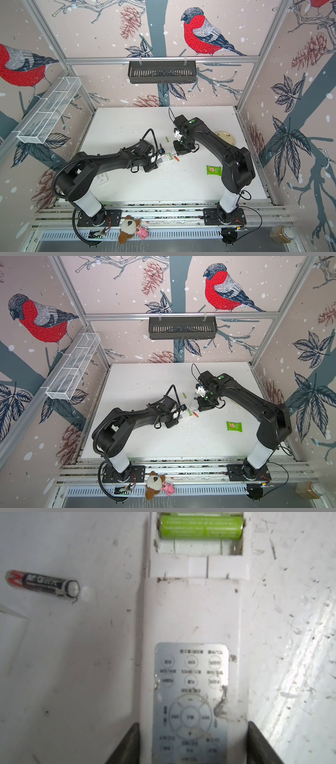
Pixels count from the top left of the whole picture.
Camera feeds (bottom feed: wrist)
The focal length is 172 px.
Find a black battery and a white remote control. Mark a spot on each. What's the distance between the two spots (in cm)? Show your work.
Black battery: at (41, 583), depth: about 10.2 cm
White remote control: at (192, 610), depth: about 8.3 cm
Offset across the image: about 9.1 cm
Depth offset = 10.2 - 8.3 = 1.9 cm
Total distance = sqrt(offset across the image^2 + depth offset^2) = sqrt(9.1^2 + 1.9^2) = 9.3 cm
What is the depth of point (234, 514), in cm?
9.3
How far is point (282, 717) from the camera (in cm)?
9.4
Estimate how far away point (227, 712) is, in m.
0.079
